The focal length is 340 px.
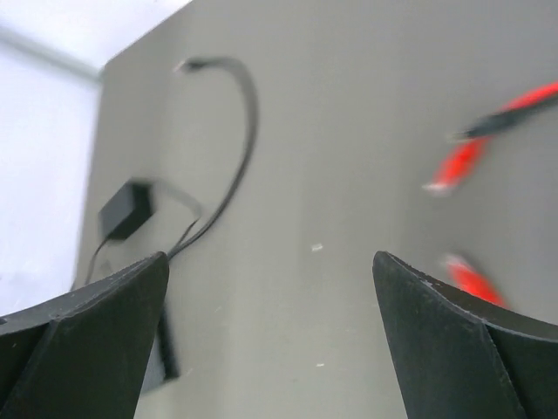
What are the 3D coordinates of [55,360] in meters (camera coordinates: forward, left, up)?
(0.072, 0.048, -0.031)

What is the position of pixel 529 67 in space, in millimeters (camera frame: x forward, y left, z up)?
(244, -181, 105)

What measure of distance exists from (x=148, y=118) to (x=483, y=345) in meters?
0.615

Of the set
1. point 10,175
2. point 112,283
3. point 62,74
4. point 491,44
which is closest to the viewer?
point 112,283

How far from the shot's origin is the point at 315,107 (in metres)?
0.361

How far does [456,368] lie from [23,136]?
846mm

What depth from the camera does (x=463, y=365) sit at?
0.078m

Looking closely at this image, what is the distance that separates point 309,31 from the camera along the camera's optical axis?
1.261 ft

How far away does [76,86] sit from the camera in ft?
2.496

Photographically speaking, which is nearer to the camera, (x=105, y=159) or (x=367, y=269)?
(x=367, y=269)

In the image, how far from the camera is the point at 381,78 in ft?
1.042

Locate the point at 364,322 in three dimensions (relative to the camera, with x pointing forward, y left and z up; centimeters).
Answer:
(29.2, -7.3, -9.4)

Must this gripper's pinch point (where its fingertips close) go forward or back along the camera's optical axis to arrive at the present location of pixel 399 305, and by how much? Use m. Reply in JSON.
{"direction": "back", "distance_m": 0.032}

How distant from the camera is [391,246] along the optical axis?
0.943ft

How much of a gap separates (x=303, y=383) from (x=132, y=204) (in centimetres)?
34.8

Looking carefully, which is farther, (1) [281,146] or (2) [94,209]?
(2) [94,209]

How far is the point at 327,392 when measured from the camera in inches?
11.95

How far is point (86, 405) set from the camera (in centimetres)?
8.4

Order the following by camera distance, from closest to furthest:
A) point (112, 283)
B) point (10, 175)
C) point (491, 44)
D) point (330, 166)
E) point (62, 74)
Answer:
point (112, 283)
point (491, 44)
point (330, 166)
point (10, 175)
point (62, 74)

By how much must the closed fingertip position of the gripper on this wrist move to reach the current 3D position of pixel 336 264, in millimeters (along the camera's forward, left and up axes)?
(168, -58, -28)

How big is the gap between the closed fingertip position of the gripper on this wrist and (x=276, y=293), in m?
0.217

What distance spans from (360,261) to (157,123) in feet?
1.407

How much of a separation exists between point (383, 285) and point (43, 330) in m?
0.112

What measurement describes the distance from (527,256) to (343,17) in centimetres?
28.5

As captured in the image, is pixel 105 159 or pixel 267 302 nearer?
pixel 267 302

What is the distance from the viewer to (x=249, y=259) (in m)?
0.388

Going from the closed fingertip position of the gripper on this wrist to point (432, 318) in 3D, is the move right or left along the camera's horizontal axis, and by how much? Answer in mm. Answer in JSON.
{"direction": "right", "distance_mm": 46}
